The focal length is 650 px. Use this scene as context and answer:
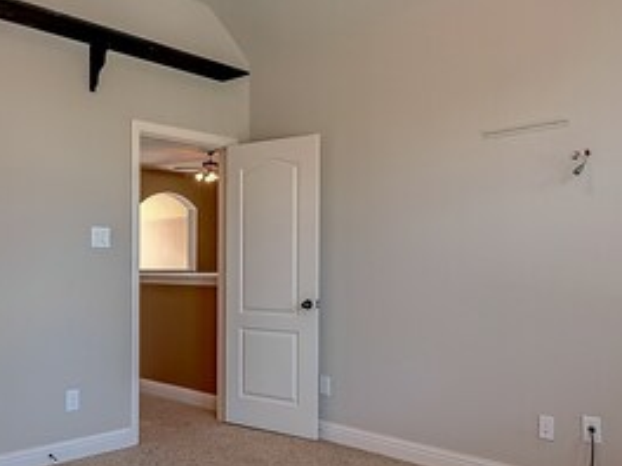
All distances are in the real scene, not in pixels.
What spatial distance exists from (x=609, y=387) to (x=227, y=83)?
3179 mm

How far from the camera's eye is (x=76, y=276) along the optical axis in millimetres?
3775

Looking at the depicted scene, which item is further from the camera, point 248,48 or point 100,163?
point 248,48

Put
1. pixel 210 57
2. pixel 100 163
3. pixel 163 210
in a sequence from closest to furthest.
pixel 100 163 < pixel 210 57 < pixel 163 210

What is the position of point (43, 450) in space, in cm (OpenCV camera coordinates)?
(-156, 127, 356)

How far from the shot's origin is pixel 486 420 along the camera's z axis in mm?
3581

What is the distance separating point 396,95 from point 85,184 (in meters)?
1.96

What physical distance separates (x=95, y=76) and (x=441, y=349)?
257 cm

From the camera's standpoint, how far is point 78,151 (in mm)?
3801

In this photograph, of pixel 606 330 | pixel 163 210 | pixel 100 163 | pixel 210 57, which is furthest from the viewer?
pixel 163 210

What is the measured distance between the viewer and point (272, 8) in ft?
14.3

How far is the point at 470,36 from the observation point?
3.75 m

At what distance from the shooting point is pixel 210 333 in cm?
541

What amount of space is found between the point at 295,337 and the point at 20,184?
199 cm

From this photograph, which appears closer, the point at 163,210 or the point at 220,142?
the point at 220,142

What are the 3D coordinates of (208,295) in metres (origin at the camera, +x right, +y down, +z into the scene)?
(-0.91, 0.55, 5.52)

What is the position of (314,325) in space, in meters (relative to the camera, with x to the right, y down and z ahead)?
(0.00, 0.62, 4.27)

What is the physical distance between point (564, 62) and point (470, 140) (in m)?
0.59

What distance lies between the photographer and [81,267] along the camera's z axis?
3802mm

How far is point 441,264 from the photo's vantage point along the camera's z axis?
12.5ft

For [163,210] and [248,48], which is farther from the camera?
[163,210]

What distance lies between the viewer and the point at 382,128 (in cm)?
411

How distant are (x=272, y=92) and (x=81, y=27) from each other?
1505 mm
